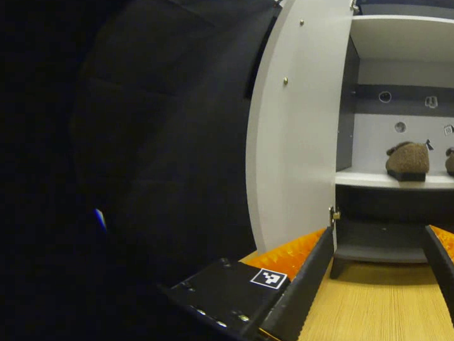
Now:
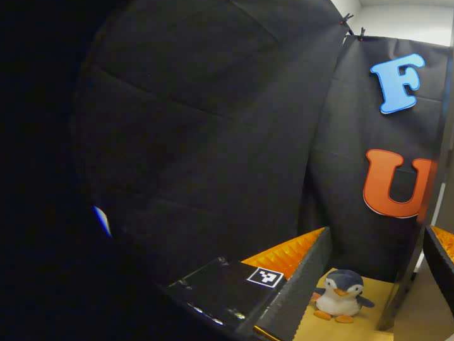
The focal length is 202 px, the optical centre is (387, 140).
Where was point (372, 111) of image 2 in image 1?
hidden
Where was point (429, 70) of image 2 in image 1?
hidden
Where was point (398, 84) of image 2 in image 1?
hidden
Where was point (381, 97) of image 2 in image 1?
hidden
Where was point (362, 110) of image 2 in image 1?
hidden
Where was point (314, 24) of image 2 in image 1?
[250, 11]
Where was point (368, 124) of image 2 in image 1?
hidden
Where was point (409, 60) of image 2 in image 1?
hidden
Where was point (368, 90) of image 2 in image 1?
hidden
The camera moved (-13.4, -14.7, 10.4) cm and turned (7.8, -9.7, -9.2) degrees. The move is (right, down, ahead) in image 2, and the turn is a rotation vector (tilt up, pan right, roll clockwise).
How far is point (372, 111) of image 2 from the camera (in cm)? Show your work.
Same point in image 1: hidden, so can't triangulate
Estimated depth ≈ 93.7 cm
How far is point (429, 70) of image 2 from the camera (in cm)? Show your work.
Same point in image 1: hidden, so can't triangulate
Estimated depth ≈ 101.7 cm
